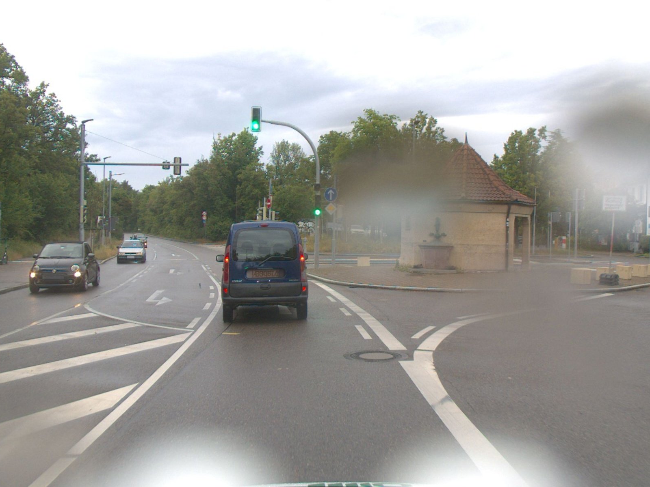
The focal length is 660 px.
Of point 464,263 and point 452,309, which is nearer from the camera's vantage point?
point 452,309

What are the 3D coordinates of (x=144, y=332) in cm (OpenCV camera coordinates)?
(-303, 142, 1099)

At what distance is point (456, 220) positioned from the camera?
24.4 metres

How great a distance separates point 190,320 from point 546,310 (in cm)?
797

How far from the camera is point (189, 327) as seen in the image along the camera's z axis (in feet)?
38.4

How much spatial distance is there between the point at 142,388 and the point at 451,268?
1849 centimetres

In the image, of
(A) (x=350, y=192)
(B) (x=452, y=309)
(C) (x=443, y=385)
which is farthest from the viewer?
(A) (x=350, y=192)

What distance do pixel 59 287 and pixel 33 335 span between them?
32.3 ft

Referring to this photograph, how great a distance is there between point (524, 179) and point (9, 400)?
4698 cm

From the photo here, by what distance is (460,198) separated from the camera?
24286mm

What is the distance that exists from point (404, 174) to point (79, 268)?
35967 mm

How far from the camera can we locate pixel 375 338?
10110 mm

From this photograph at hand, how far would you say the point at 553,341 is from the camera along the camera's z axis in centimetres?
1030

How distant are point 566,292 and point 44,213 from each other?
177ft

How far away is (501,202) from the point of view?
24.2 metres

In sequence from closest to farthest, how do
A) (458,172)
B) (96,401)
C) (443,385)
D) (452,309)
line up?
(96,401)
(443,385)
(452,309)
(458,172)

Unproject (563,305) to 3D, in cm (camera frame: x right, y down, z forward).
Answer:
(580, 144, 1592)

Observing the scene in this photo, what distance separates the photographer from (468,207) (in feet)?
79.5

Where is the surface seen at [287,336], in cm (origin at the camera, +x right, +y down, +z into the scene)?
(-60, 142, 1052)

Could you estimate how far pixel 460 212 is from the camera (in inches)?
958

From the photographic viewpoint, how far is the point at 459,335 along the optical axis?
34.6ft

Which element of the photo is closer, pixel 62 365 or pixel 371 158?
pixel 62 365

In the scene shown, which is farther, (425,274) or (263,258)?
(425,274)
